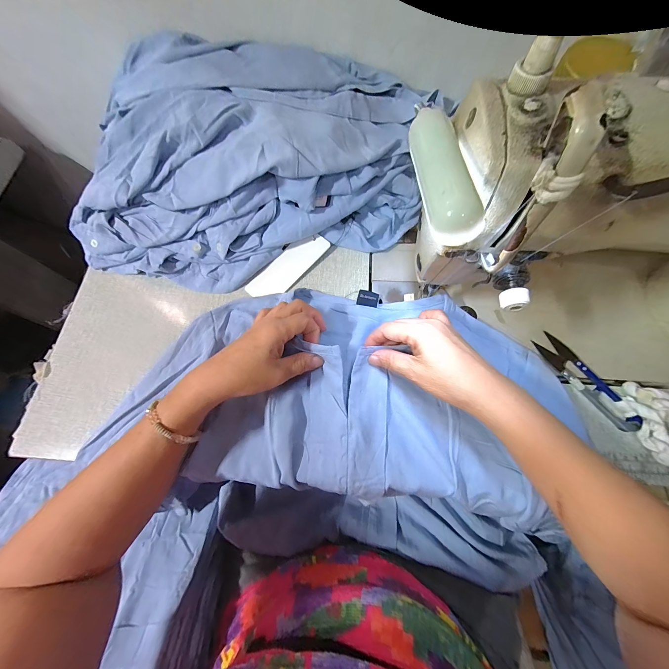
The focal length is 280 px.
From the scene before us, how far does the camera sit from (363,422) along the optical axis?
28.6 centimetres

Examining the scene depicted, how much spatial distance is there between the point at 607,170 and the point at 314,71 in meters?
0.417

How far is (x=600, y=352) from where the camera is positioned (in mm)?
322

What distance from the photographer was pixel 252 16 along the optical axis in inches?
14.70

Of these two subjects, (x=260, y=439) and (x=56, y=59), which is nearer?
(x=260, y=439)

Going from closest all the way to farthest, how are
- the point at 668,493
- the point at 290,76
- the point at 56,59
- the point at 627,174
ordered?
the point at 627,174 → the point at 668,493 → the point at 290,76 → the point at 56,59

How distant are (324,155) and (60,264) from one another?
73.9 cm

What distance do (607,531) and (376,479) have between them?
0.563ft

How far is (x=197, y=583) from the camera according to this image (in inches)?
14.08

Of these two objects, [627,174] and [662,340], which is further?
[662,340]

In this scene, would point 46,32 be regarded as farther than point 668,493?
Yes

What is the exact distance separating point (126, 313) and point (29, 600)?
0.272 meters

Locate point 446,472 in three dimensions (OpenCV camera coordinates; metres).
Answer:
(0.108, 0.133, 0.274)

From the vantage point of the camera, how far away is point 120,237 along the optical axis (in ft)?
1.214

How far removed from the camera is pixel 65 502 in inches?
9.01

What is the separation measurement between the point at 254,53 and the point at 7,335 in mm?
1321

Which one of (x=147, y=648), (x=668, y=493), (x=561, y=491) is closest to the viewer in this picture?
(x=561, y=491)

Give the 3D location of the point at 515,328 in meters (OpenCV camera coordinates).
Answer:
(0.210, -0.007, 0.330)

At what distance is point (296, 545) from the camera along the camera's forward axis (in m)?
0.380

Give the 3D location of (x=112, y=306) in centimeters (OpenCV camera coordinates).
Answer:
(-28.6, -3.6, 36.6)

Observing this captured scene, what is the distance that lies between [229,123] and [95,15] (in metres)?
0.236

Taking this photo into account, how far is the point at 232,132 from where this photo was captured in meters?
0.362

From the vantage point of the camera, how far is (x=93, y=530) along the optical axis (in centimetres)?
22.3
